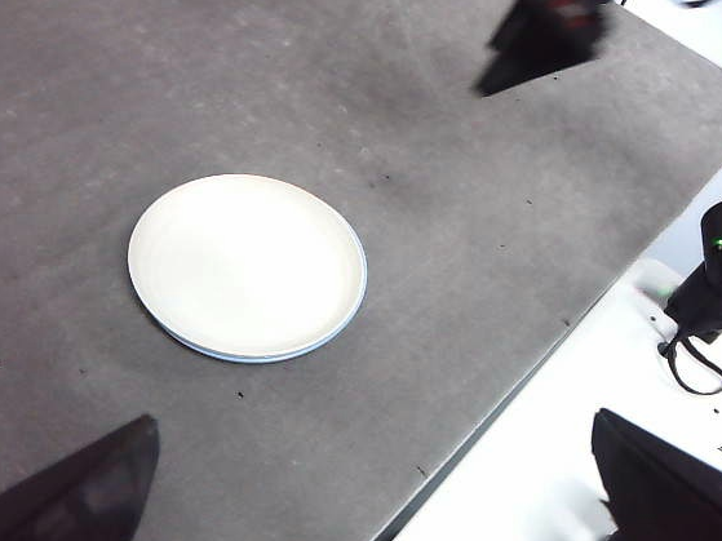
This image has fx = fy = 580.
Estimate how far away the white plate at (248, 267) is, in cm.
50.7
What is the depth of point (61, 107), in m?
0.627
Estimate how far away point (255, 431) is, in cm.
46.4
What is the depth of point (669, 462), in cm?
9.6
